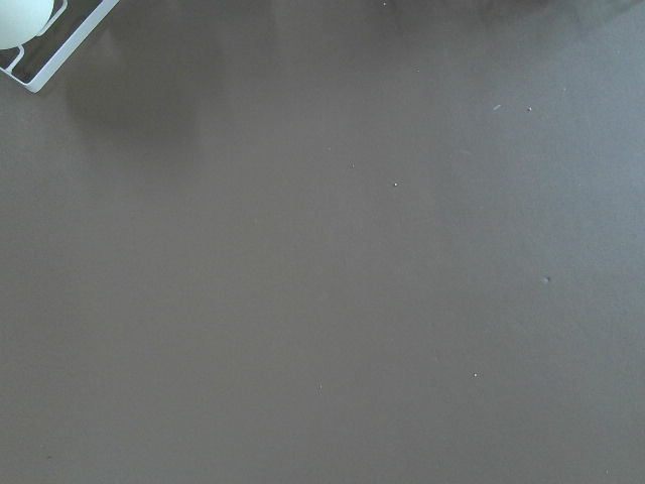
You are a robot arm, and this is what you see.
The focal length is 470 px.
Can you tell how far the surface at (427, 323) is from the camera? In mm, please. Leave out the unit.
405

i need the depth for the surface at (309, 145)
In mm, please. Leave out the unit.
426

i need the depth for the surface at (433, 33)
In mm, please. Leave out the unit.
453

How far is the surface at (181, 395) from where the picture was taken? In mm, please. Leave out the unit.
384

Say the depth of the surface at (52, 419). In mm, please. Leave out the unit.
375

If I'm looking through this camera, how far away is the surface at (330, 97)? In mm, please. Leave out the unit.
436

